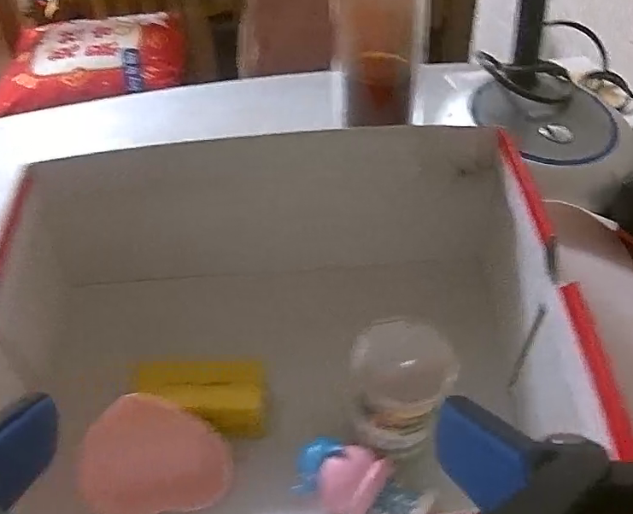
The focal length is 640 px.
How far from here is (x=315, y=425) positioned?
33.6 cm

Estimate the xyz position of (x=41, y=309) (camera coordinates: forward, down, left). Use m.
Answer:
(0.339, 0.030, 0.156)

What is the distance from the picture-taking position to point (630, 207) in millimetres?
409

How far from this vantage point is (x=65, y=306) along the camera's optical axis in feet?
1.252

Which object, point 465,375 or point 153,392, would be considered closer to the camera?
point 153,392

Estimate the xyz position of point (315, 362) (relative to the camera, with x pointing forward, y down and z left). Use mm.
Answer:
(364, 61, 0)

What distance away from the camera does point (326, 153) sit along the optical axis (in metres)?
0.349

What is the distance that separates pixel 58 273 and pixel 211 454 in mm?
157

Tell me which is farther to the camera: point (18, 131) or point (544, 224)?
point (18, 131)

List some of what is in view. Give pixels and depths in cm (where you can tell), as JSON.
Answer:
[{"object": "yellow packet", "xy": [202, 394], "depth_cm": 31.6}, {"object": "desk lamp", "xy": [553, 123], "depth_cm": 47.7}, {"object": "pink heart-shaped dish", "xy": [155, 460], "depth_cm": 29.3}, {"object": "clear jar", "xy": [398, 380]}, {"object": "small pink-and-blue toy", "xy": [352, 475], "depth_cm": 28.5}, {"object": "red-and-white cardboard box", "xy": [262, 218], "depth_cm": 37.7}]

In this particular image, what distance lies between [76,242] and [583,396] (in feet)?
0.978

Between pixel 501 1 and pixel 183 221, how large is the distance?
0.757 m

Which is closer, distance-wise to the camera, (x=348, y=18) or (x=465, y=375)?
(x=465, y=375)

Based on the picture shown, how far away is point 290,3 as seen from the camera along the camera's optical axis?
2.841ft

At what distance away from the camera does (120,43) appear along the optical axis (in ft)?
3.410

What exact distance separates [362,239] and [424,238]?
0.129 ft

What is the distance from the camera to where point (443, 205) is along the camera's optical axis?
379 millimetres

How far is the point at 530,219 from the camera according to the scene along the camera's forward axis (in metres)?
0.303
